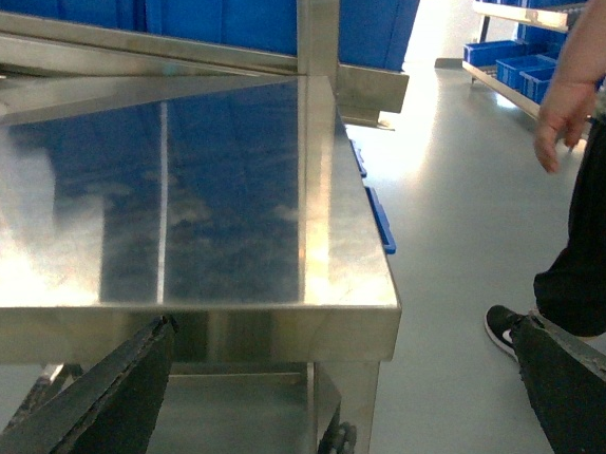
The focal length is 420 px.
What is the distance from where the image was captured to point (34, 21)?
27.08 inches

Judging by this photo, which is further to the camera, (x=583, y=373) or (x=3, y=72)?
(x=3, y=72)

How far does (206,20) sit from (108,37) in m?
0.163

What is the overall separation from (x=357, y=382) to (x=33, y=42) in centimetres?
72.4

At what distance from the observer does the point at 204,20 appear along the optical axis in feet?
2.360

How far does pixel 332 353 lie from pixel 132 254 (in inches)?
5.02

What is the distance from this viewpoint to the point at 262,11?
2.327 feet

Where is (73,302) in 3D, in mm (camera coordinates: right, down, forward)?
(-115, 38, 210)

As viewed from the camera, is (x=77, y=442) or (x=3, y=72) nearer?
(x=77, y=442)

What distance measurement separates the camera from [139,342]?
0.292 ft

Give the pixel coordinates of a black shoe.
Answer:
(508, 329)

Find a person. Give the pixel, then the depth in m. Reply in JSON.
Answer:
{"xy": [593, 211], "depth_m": 0.857}

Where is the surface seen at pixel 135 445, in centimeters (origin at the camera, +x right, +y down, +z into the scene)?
(-3.4, 4.4, 8.4)

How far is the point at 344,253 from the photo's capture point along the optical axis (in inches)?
9.74

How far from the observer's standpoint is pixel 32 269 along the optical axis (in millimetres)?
232

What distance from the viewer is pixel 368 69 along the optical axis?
0.734 m

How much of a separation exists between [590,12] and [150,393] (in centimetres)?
78.8

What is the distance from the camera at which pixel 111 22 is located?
0.767 m
